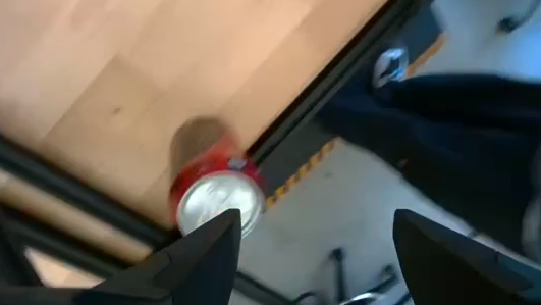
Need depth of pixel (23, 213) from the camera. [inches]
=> Depth: 11.8 in.
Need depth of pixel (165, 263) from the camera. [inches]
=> Depth: 2.7 in.
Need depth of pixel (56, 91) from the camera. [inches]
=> Depth: 11.0 in.
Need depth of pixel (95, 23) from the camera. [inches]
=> Depth: 10.5 in.
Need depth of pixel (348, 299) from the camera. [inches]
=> Depth: 59.3 in.
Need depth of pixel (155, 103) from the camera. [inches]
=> Depth: 11.9 in.
